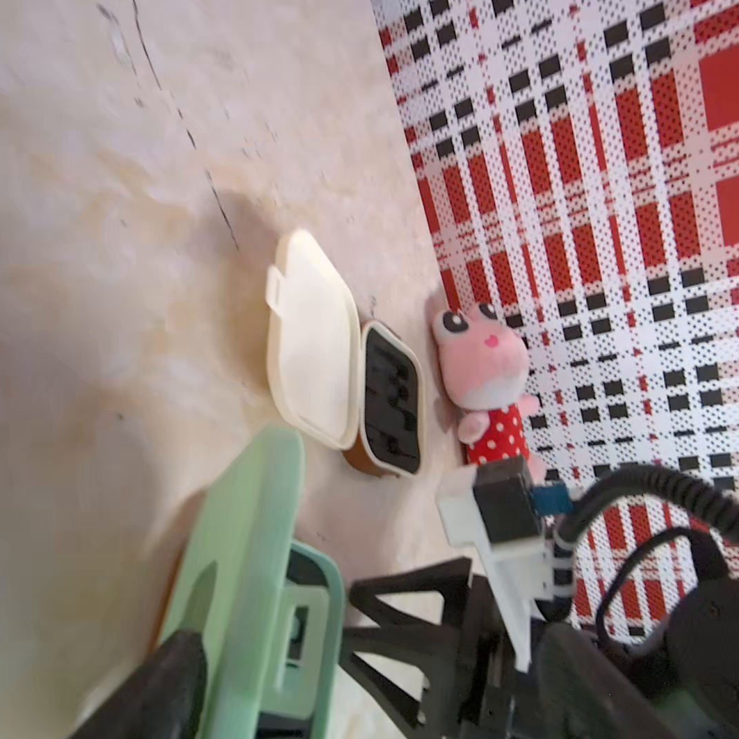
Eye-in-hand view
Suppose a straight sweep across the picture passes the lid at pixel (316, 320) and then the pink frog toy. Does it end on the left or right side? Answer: Right
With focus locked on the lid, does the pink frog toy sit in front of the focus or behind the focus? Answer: Behind the focus
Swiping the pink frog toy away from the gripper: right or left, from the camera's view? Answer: Right
